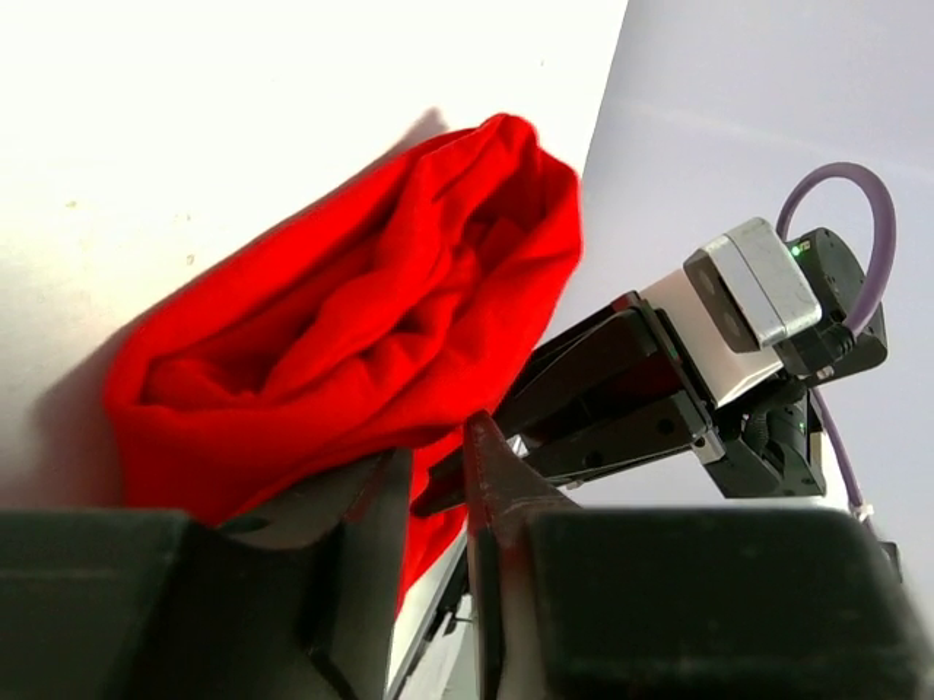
left or right from the fingertips to the cloth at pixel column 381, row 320:
Left.
the cloth approach-axis distance ahead of gripper:
8 mm.
